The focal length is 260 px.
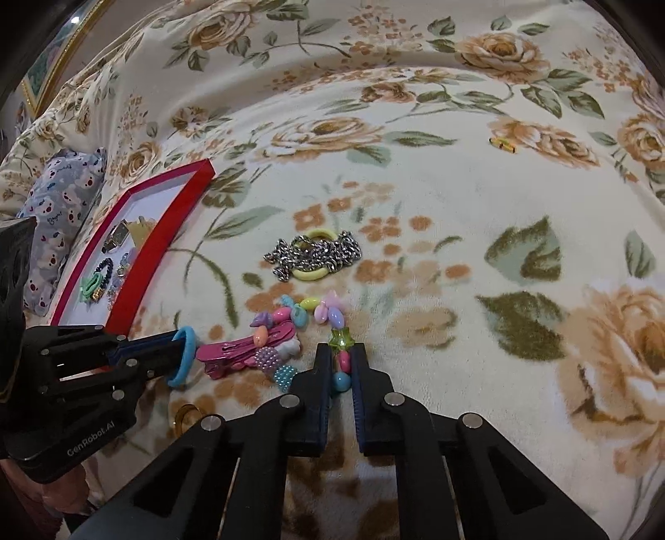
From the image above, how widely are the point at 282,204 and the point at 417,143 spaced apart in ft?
0.468

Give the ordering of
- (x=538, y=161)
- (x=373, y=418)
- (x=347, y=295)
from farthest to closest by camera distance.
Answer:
(x=538, y=161) → (x=347, y=295) → (x=373, y=418)

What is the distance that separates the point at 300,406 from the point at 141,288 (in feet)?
0.713

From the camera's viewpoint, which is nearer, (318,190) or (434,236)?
(434,236)

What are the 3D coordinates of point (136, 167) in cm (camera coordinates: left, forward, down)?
(52.9, 46.3, -30.9)

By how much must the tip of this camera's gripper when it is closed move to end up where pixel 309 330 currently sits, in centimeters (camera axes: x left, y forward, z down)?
(1.6, 0.4, -1.2)

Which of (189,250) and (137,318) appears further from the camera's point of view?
(189,250)

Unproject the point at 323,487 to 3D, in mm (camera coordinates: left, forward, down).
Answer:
(6, 81, 83)

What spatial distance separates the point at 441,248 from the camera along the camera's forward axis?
0.469ft

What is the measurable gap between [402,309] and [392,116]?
0.852ft

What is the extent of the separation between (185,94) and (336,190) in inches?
20.85

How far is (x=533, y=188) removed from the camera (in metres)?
0.150

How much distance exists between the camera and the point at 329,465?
8.7cm

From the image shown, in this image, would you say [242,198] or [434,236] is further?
[242,198]

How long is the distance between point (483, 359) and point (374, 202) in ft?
0.430

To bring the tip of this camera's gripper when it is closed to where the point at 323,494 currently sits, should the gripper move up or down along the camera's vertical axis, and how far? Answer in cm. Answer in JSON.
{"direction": "down", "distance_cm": 4.9}

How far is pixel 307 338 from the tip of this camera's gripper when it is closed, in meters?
0.019

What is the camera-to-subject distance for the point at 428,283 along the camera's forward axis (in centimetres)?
13.2

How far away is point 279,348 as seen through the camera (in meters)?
0.124

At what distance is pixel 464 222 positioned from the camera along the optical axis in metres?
0.149

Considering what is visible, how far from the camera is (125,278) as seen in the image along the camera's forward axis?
6.96 inches

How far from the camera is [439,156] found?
0.195 metres

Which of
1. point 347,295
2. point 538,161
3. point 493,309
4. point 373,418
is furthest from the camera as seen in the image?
point 538,161

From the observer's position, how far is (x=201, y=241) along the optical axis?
0.216m

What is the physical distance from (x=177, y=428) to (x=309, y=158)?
258mm

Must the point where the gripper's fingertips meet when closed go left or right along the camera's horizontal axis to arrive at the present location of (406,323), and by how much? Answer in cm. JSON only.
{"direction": "right", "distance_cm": 3.3}

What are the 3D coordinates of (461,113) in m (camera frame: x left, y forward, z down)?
(-0.157, 0.242, -0.217)
